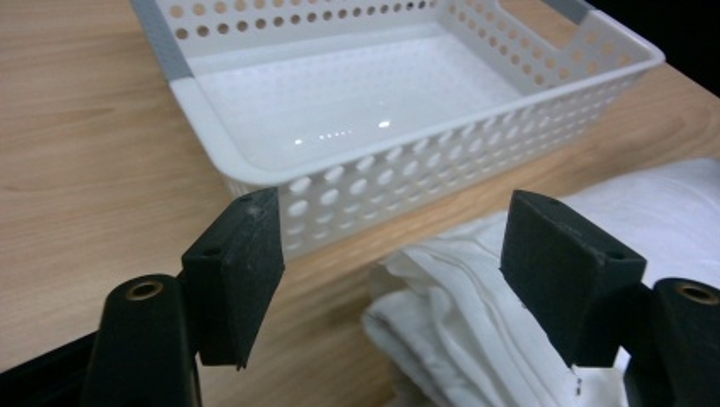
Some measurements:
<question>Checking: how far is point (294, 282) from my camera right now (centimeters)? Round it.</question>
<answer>~19 cm</answer>
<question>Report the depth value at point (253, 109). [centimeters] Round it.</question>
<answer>~26 cm</answer>
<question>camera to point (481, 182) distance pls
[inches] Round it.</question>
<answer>~10 in</answer>
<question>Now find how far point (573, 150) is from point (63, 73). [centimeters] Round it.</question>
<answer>~38 cm</answer>
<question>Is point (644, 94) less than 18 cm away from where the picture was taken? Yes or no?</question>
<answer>no</answer>
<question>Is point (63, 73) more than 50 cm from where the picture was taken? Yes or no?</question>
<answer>no</answer>
